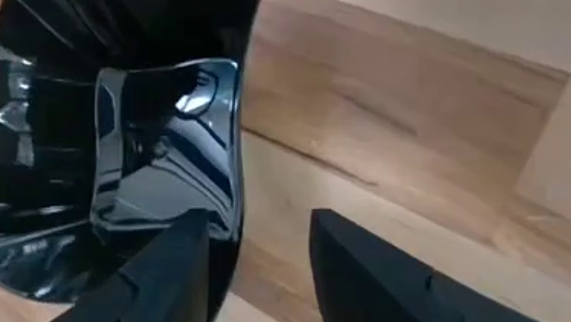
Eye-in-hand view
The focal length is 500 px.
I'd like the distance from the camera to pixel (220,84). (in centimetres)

13 cm

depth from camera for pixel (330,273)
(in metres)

0.09 m

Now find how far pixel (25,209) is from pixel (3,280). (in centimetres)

2 cm

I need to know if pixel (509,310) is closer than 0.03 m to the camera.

no

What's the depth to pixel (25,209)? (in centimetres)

13 cm

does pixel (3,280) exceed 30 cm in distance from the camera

no

